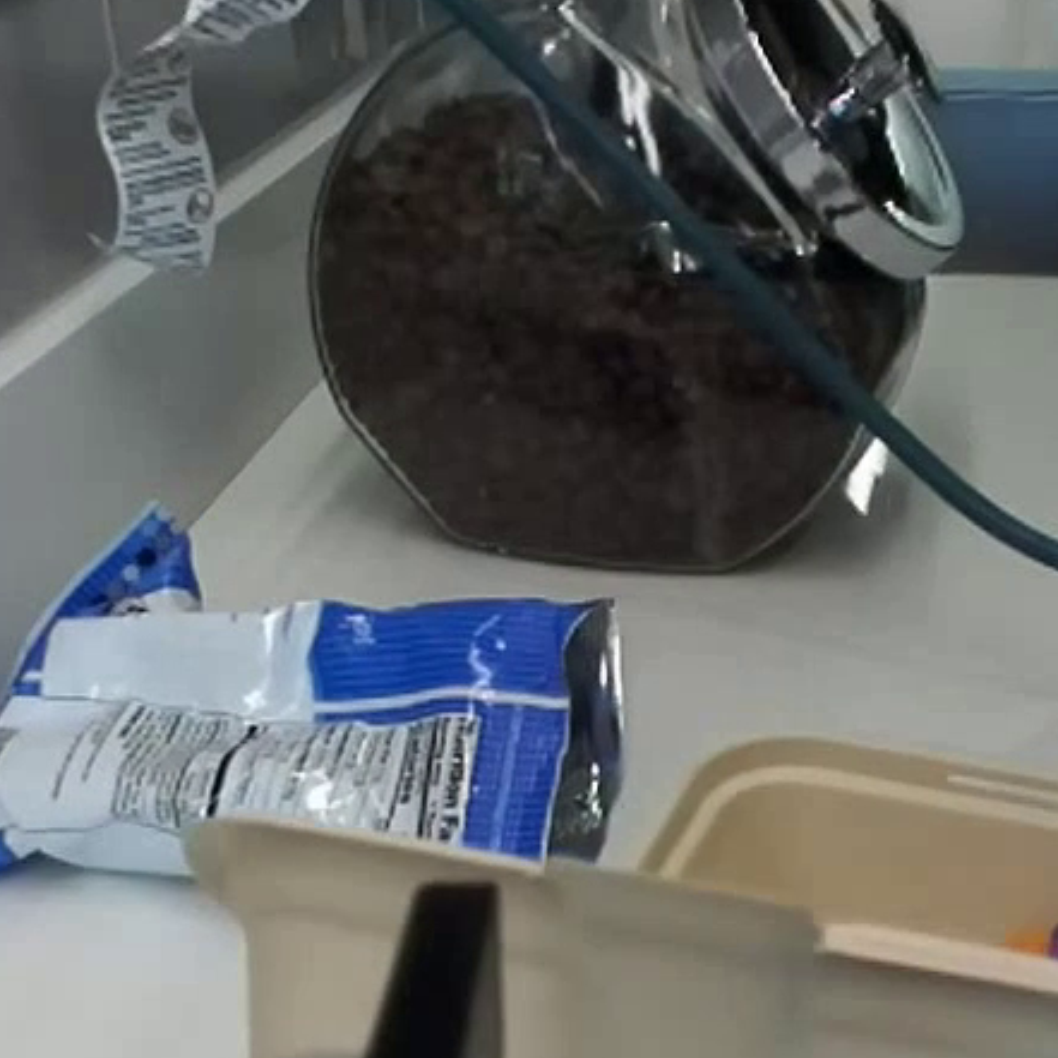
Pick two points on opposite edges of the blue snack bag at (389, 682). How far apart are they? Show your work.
Real size ≈ 17.1 cm
Edges: (5, 699), (616, 673)
Apparent size = √((616 − 5)² + (699 − 673)²) = 612 px
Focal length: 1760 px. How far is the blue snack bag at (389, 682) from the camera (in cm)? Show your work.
Depth = focal length × real size / apparent size = 1760 × 17.1 / 612 = 49.2 cm
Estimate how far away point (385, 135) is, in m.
0.593
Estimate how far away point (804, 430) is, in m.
0.597
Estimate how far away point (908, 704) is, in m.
0.563
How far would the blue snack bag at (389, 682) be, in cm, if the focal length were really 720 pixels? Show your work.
Depth = focal length × real size / apparent size = 720 × 17.1 / 612 = 20.1 cm
